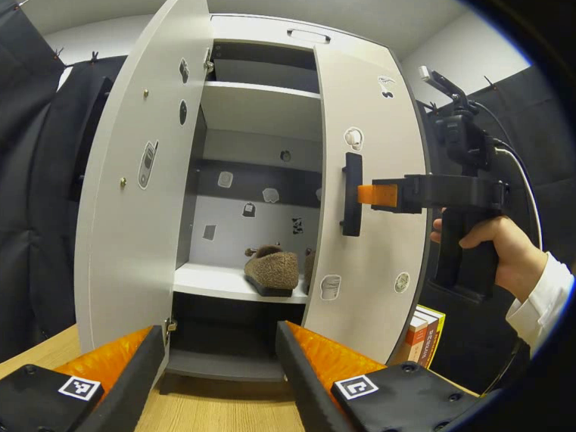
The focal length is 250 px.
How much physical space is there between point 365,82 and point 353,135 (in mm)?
184

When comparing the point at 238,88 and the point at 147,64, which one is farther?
the point at 238,88

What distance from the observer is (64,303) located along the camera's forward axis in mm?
633

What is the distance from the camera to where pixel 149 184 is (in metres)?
0.236

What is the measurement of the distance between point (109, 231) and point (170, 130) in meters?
0.189

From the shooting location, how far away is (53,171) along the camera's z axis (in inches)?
24.15

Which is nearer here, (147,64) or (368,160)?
(147,64)

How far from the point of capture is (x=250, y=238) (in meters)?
0.716

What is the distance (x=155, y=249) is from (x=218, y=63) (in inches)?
23.87

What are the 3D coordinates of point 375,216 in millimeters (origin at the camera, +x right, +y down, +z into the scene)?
(166, 0, 433)

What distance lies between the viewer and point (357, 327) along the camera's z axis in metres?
0.437

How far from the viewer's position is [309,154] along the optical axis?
0.747 m

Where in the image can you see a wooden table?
(206, 426)

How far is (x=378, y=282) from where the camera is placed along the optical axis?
1.427ft

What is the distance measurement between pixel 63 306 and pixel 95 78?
1270mm

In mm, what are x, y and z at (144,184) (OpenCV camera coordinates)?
(-149, -39, 220)

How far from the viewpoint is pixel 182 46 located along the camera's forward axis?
239mm

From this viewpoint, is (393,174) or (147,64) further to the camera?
(393,174)
